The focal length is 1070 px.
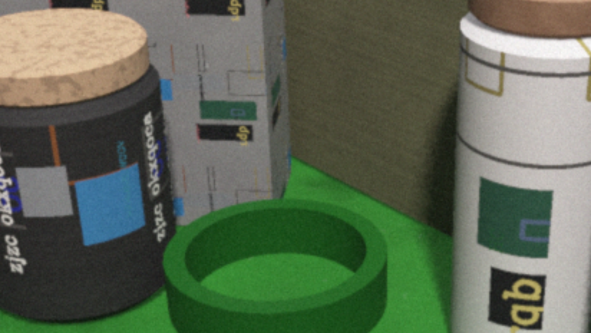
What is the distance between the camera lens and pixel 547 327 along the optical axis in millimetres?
387

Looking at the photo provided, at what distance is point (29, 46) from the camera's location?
425mm

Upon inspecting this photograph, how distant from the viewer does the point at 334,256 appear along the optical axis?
485mm

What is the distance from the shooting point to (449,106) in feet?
1.541

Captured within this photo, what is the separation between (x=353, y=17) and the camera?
1.656 ft

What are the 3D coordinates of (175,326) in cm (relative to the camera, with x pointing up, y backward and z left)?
(-6.6, -44.2, 4.9)

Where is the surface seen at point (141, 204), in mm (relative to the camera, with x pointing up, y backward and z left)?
(-16, -439, 62)

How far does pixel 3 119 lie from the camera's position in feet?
1.340

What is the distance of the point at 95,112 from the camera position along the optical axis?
1.353 ft

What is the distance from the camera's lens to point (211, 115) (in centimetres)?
49.3
